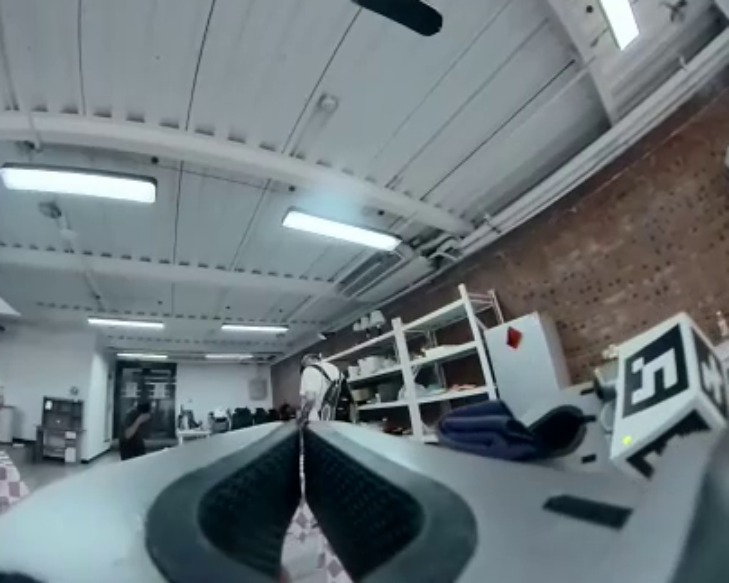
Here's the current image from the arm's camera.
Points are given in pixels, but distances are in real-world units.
The distance of the spot at (260, 96) from the spot at (139, 390) is about 17.4 feet.
From the spot at (336, 242) to the spot at (212, 125) it is 6.4 feet.
The depth of the spot at (334, 257) is 11.6 feet.
The depth of the spot at (139, 390) is 12.4 feet.
Between the spot at (260, 96) and the spot at (415, 121), the one closer to the camera is the spot at (260, 96).
The spot at (212, 125) has a depth from the camera of 4.8 feet.
With the spot at (92, 107) set to zero depth, the spot at (336, 242) sits at 7.4 feet.
